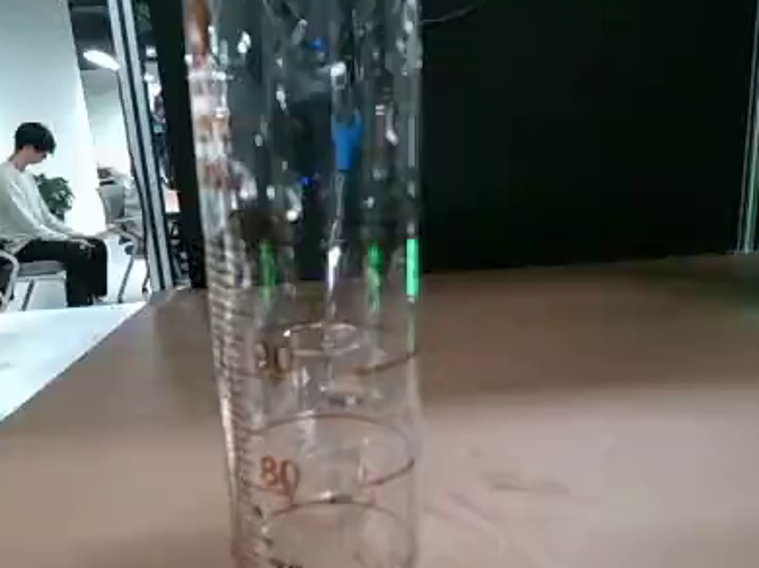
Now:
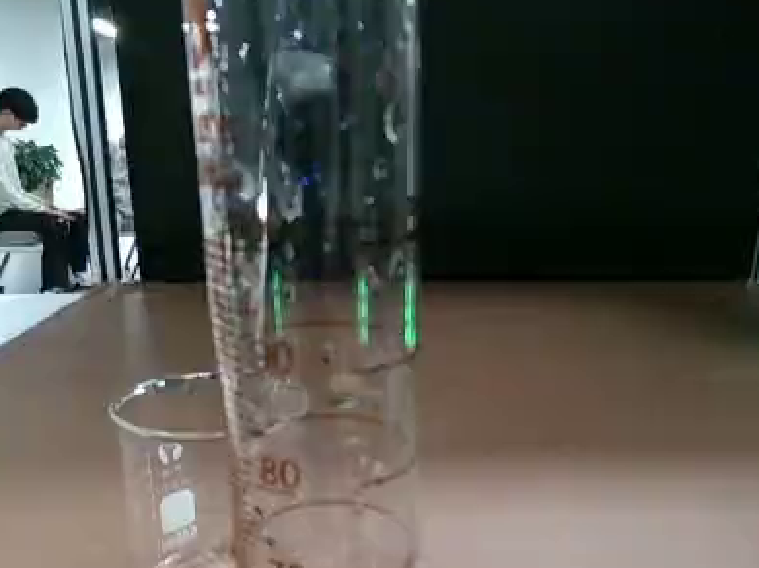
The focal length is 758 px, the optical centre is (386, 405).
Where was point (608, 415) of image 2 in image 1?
[613, 358]
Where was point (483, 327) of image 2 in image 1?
[502, 304]
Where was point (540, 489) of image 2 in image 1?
[562, 409]
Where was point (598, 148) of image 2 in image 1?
[591, 143]
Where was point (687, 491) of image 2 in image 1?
[677, 403]
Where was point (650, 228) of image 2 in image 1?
[643, 210]
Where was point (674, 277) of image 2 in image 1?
[667, 252]
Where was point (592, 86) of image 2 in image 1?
[582, 88]
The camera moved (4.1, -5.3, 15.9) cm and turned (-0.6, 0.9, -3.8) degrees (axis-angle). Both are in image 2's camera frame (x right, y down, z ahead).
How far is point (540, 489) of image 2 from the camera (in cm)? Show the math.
Same point in image 1: (562, 409)
Lens distortion: small
Without the rotation = (562, 409) rotated by (0.6, -0.9, 3.8) degrees = (549, 412)
Parallax in y = 412 − 489 = -77 px
Pixels from centre = 412 − 405 = 7 px
Depth = (focal length × move down − pixels from centre × move ahead) / parallax = (758 × (-5.3) − 7 × 15.9) / (-77) = (-4017.4 − 111.3) / (-77) = -4128.7 / (-77) = 53.6 cm
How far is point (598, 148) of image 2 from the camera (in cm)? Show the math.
Same point in image 1: (591, 143)
Lens distortion: small
Without the rotation = (591, 143) rotated by (0.6, -0.9, 3.8) degrees = (596, 149)
Parallax in x = 596 − 598 = -2 px, too small to triangulate
Estimated depth ≈ 127.5 cm
